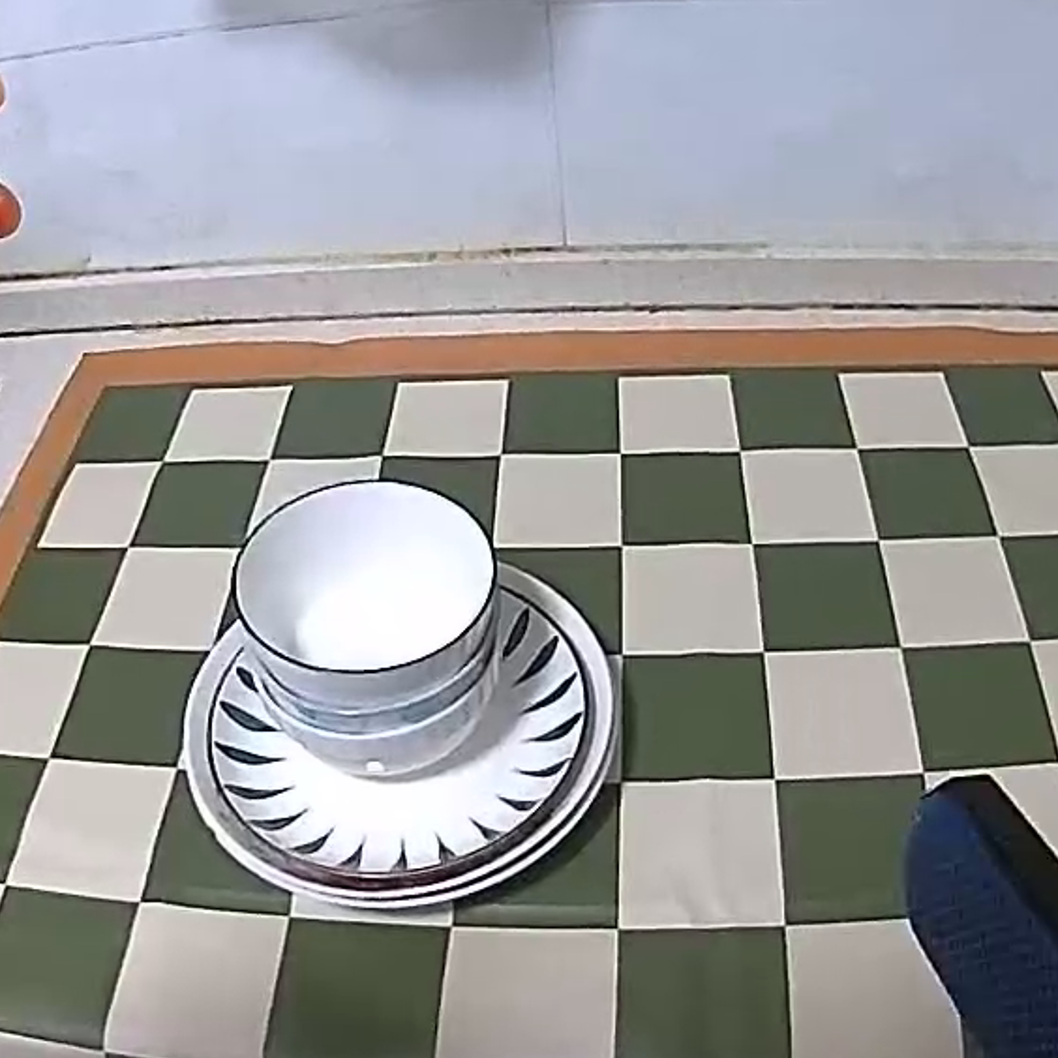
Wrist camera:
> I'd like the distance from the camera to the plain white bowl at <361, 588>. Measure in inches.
Roughly 20 inches.
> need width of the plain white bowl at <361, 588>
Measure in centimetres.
Roughly 11 centimetres.
